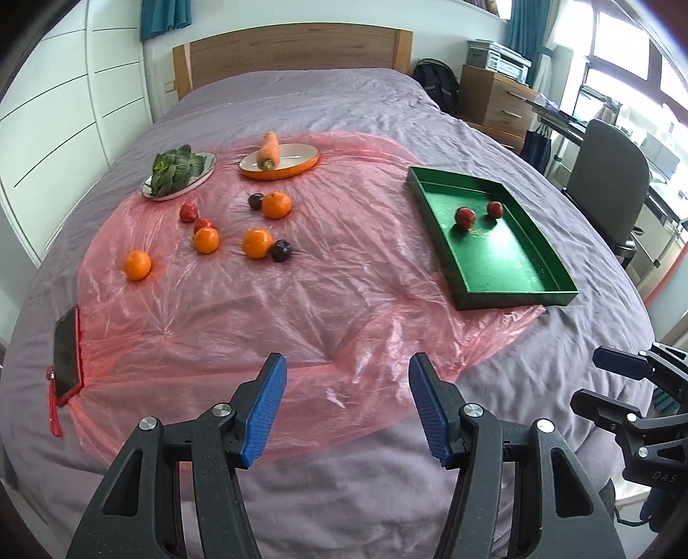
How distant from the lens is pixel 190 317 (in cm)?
26.4

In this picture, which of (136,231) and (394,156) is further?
(394,156)

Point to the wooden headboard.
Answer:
(293, 49)

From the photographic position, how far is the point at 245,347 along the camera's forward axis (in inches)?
9.76

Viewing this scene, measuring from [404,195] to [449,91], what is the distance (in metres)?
1.580

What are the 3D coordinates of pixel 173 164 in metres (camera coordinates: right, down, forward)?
(-0.345, -0.252, 0.404)

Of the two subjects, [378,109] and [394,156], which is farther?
[378,109]

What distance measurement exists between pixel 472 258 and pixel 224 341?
1.099 feet

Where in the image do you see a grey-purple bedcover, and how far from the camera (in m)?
(344,98), 0.929 m

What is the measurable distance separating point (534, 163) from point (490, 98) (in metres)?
0.531

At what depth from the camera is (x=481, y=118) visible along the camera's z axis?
4.381 feet

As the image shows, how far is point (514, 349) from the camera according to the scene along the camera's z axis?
0.249 m

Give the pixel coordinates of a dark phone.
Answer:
[66, 353]

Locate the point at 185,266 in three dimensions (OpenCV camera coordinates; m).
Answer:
(-0.217, -0.032, 0.312)

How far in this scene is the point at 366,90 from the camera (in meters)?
1.034

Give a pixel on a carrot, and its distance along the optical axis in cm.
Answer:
(268, 150), 45.3 cm

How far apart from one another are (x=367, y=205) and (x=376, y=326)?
0.203 meters

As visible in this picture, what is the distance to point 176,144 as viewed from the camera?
2.005ft

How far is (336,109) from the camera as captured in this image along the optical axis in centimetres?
81.3

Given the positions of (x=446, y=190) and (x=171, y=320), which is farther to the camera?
(x=446, y=190)

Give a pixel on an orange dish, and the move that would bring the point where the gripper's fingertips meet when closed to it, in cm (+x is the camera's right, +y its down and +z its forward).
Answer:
[296, 165], offset (-9.1, -27.1, 32.6)

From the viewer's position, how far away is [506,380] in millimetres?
228

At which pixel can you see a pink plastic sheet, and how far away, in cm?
[266,310], 27.6 cm
